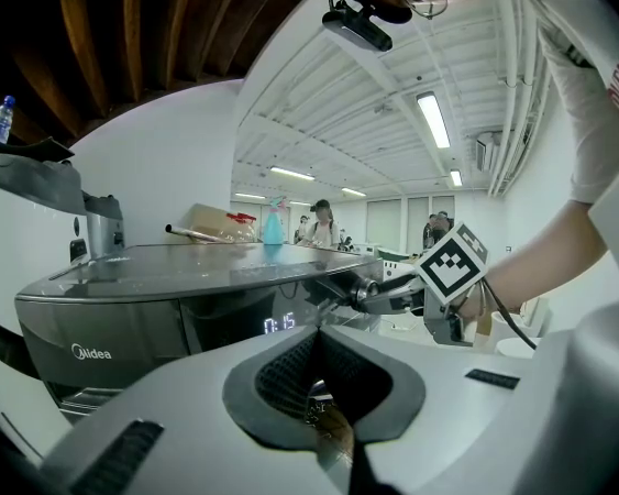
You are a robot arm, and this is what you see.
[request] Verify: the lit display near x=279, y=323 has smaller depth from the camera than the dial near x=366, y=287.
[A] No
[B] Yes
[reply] [B] Yes
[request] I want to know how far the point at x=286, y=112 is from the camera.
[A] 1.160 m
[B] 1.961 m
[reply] [B] 1.961 m
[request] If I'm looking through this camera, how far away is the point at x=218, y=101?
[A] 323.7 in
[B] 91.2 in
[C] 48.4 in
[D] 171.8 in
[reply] [C] 48.4 in
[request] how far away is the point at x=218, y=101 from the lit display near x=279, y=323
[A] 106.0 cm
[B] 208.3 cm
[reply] [B] 208.3 cm
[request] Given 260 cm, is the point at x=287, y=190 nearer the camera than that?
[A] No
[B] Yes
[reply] [A] No
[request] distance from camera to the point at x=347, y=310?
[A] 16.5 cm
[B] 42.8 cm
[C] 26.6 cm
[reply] [C] 26.6 cm
